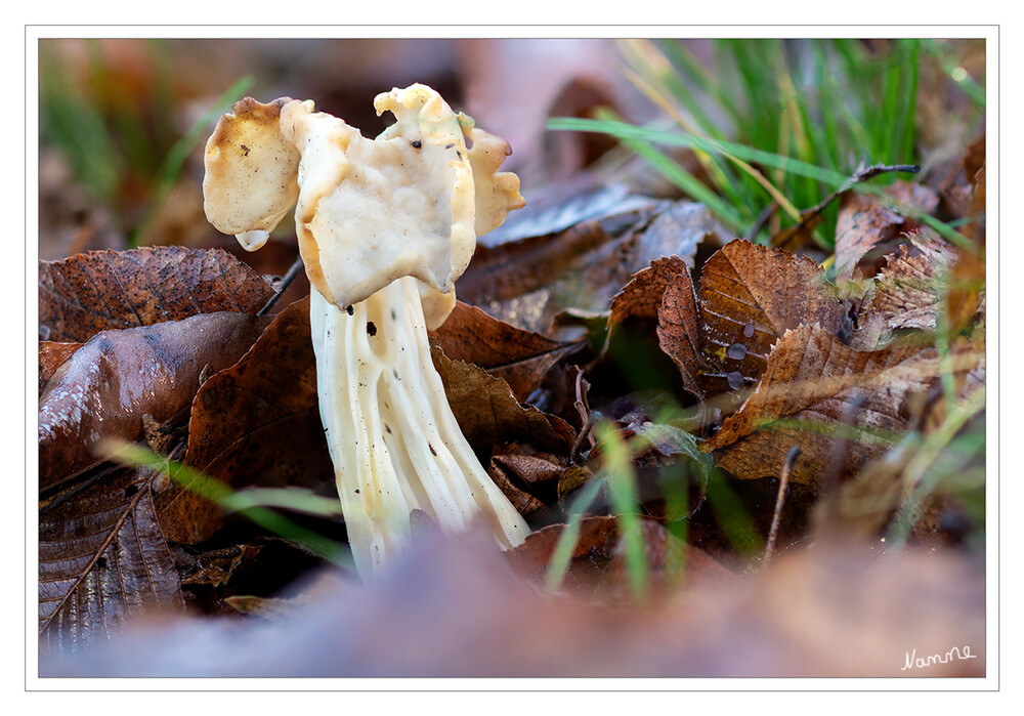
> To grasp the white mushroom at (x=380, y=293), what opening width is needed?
Looks like 0.045 meters.
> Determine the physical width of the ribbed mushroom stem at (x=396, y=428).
Best guess: 0.025 meters.
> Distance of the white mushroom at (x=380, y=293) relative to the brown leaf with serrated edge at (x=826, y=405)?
Approximately 0.090 meters.
